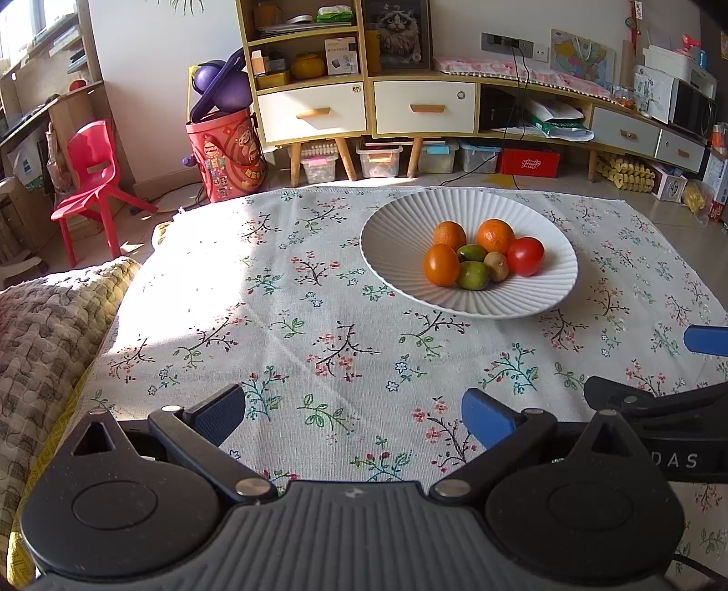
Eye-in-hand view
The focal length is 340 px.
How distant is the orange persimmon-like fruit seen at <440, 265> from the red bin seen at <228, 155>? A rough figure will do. 44 inches
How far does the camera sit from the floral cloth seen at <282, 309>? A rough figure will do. 12 inches
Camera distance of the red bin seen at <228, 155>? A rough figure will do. 43 inches
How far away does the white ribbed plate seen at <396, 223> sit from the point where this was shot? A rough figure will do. 14 inches
